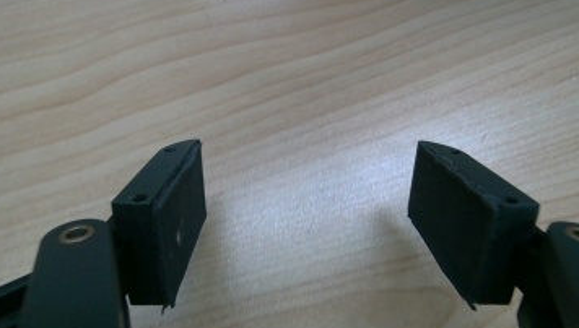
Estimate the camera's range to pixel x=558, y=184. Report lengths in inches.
roughly 4.7 in
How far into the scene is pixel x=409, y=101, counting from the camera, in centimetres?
roughly 13.4 cm
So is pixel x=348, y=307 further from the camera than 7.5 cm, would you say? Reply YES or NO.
YES
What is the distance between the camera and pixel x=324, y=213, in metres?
roughly 0.113 m
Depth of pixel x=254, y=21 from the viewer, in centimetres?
roughly 15.3 cm
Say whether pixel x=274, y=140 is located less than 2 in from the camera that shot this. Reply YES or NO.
NO
